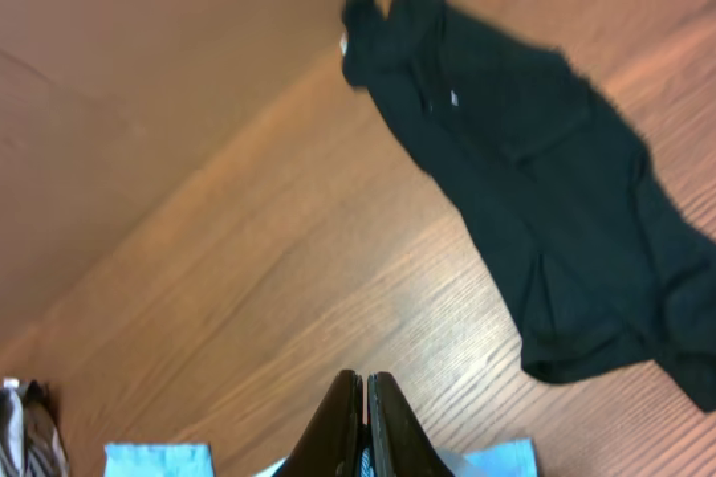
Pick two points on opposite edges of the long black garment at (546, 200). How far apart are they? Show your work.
True size ≈ 22.2 cm
Endpoints: (484, 258), (627, 126)
Size in the image = √((627 − 484)² + (258 − 126)²) = 195 px
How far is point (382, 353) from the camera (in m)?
0.529
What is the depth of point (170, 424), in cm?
61.5
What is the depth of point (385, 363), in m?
0.524
